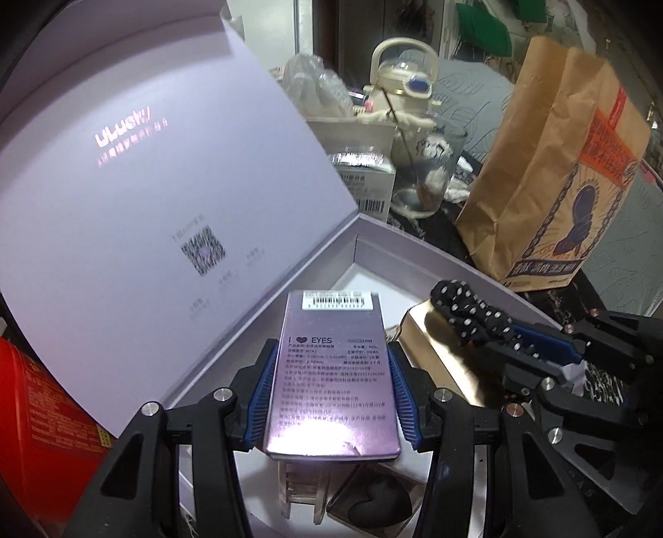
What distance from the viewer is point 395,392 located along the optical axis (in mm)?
95

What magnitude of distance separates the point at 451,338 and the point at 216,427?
0.457ft

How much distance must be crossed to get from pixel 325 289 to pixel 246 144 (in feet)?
0.40

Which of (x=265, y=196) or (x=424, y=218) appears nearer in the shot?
(x=265, y=196)

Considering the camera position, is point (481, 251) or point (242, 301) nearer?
point (242, 301)

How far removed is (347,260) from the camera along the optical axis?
0.21m

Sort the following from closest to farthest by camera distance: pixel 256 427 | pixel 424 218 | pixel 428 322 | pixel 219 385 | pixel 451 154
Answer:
pixel 256 427 → pixel 219 385 → pixel 428 322 → pixel 451 154 → pixel 424 218

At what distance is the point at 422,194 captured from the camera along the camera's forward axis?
26.7 cm

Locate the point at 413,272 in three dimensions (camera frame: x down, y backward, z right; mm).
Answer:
(-6, -194, 66)

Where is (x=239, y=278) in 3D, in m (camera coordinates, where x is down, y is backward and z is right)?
(-0.001, -0.131, -0.049)

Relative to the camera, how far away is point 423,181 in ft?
0.84

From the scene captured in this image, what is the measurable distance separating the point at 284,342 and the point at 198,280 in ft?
0.18

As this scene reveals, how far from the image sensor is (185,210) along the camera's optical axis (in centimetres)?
11.1

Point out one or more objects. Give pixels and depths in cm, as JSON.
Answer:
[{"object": "polka-dot scrunchie", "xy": [468, 311], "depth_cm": 12.3}, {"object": "purple carton", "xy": [334, 385], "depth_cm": 10.0}, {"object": "open gift box", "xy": [410, 253], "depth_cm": 18.5}]

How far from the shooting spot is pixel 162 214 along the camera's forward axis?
0.340 feet

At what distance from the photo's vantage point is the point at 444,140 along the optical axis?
0.654 feet

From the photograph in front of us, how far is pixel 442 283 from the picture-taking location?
13.5cm

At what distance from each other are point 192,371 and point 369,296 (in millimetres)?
101
